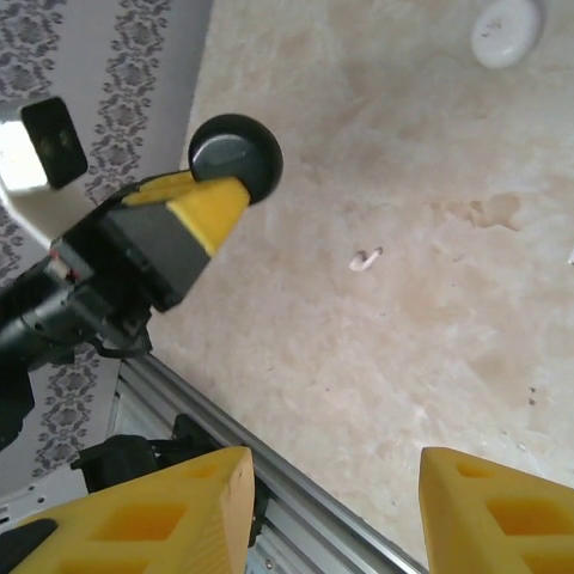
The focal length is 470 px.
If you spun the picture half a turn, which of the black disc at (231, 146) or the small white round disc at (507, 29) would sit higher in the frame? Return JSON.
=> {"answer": "the black disc"}
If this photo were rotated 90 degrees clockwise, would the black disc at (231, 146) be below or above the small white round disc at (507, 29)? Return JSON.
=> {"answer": "above"}
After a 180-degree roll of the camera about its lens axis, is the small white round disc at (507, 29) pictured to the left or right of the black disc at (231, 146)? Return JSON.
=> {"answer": "left"}
